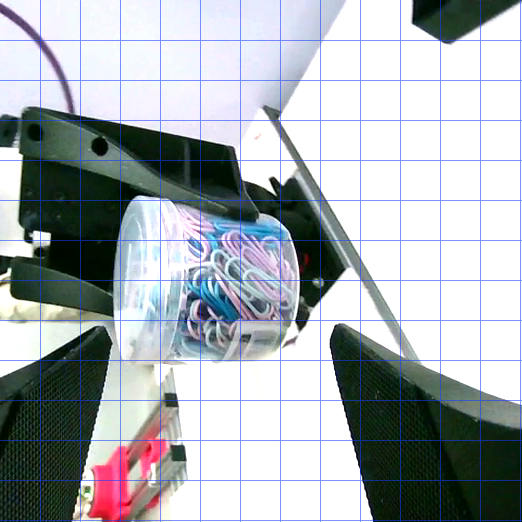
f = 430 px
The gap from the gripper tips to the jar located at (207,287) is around 1 inch.
